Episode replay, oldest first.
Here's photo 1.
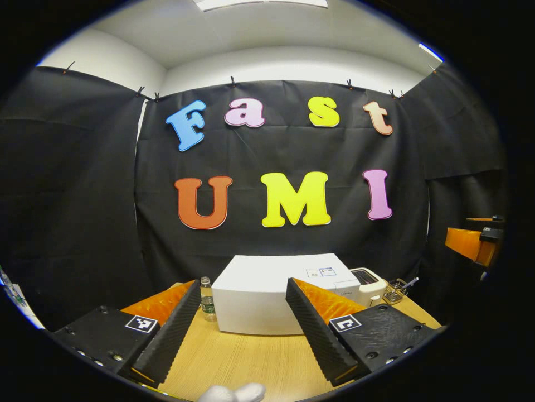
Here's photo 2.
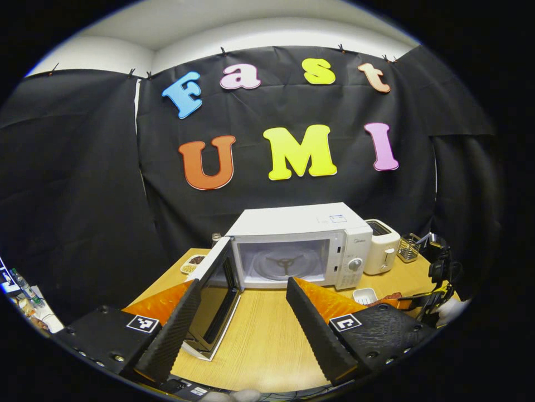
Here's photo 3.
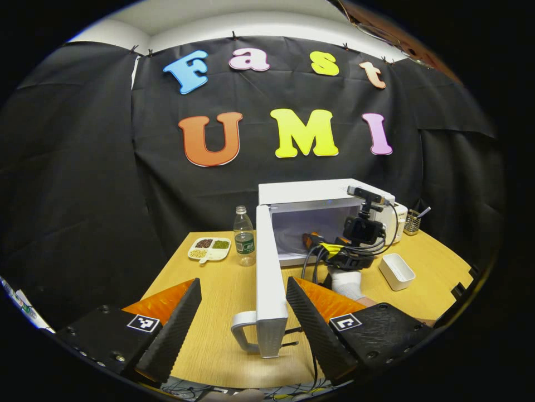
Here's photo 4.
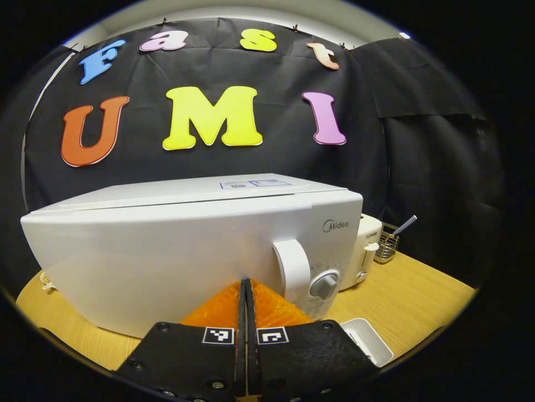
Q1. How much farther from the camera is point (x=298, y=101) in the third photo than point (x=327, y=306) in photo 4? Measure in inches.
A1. 23.0 inches

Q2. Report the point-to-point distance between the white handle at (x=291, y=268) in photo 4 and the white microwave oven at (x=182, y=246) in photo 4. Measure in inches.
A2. 3.2 inches

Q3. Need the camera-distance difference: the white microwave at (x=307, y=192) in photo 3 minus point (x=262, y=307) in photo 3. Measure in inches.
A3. 14.8 inches

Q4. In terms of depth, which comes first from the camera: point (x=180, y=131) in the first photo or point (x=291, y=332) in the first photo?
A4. point (x=291, y=332) in the first photo

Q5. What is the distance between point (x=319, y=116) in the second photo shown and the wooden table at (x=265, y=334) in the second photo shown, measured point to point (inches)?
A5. 40.1 inches

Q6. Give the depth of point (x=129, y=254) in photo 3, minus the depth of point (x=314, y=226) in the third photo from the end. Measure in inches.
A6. 5.8 inches

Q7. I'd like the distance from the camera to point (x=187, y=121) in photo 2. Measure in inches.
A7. 30.9 inches

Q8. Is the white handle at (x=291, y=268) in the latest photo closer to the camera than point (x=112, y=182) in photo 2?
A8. yes

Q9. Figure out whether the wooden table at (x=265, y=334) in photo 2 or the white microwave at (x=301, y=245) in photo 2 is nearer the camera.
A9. the wooden table

